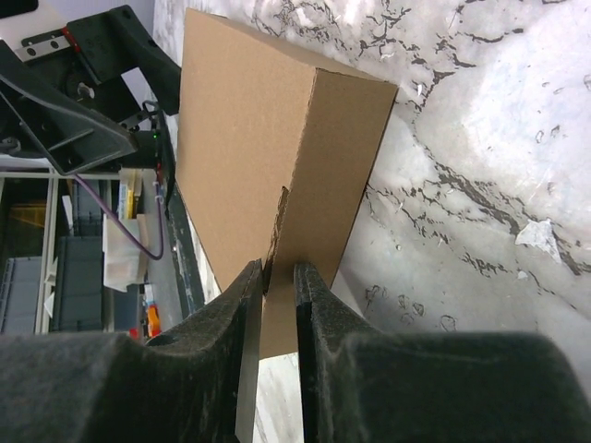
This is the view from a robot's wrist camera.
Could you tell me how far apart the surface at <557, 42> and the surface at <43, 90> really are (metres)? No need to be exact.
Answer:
About 0.30 metres.
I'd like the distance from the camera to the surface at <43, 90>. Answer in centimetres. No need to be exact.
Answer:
Its depth is about 26 centimetres.
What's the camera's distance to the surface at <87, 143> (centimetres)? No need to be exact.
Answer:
Its depth is about 28 centimetres.
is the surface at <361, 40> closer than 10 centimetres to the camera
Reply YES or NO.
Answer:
NO.
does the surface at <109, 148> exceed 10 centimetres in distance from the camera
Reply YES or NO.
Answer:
YES.
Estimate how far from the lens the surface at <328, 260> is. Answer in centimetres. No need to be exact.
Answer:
Its depth is about 15 centimetres.
